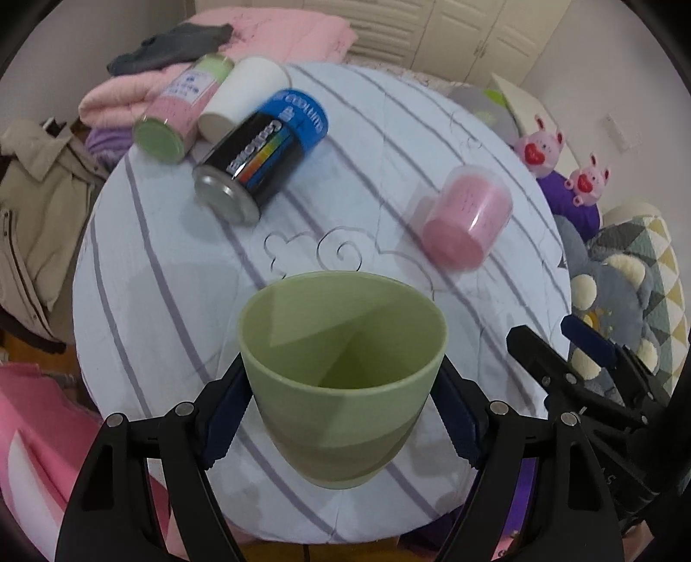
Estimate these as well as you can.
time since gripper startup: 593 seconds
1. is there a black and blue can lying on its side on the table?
yes, there is
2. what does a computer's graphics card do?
it handles the work of drawing images and video for the screen.
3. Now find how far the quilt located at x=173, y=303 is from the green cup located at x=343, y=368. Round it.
Somewhere around 13 cm.
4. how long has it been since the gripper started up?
593 seconds
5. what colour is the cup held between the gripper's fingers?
pale green
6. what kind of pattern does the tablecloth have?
it has dark stripes running across a pale background, plus some curly cloud-like line drawings.
